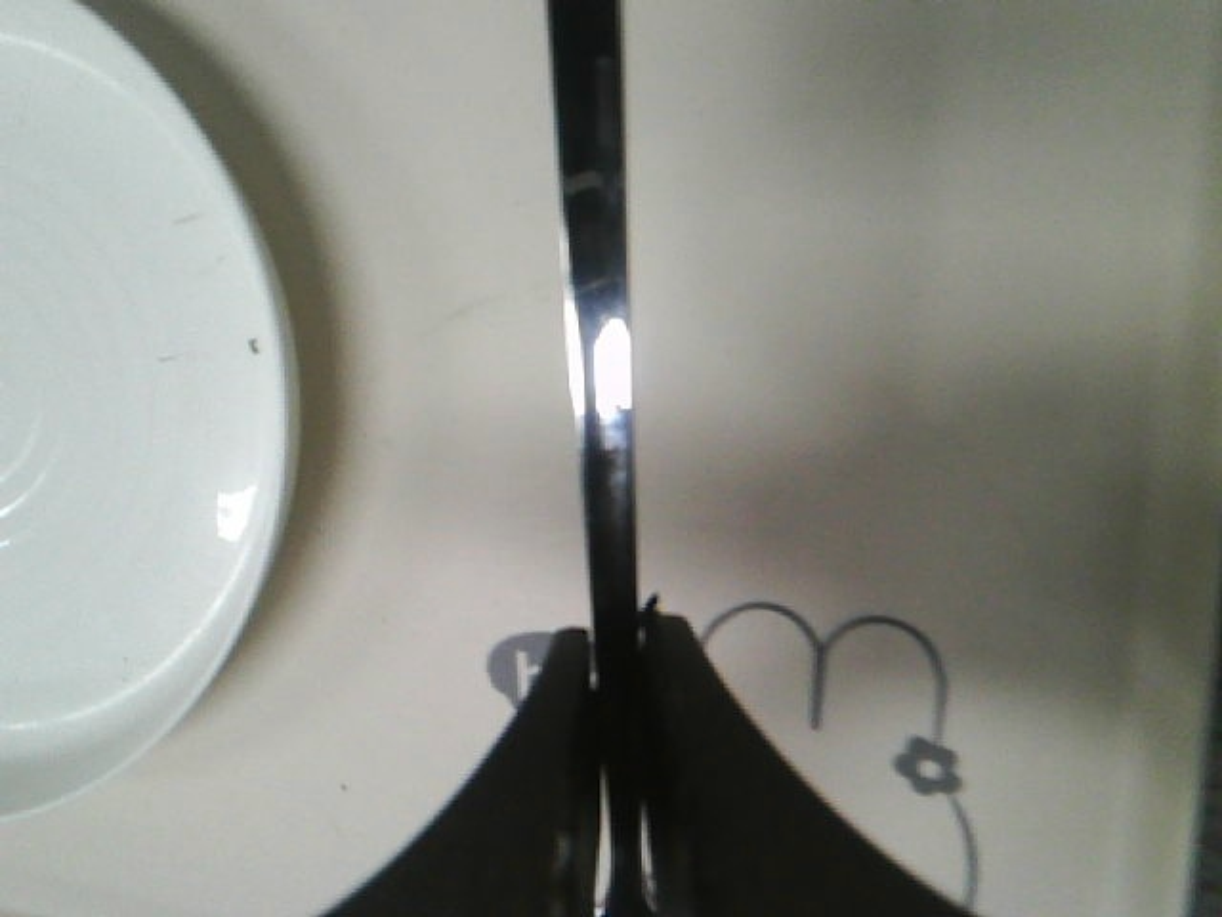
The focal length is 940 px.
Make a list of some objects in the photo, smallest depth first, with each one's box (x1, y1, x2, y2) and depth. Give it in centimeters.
- white plate: [0, 0, 1222, 917], 17.5 cm
- white plate: [0, 0, 292, 816], 20.4 cm

